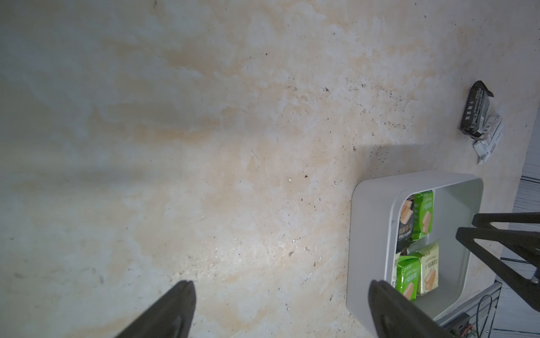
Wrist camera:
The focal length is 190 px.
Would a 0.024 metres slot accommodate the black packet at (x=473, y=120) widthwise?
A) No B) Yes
A) No
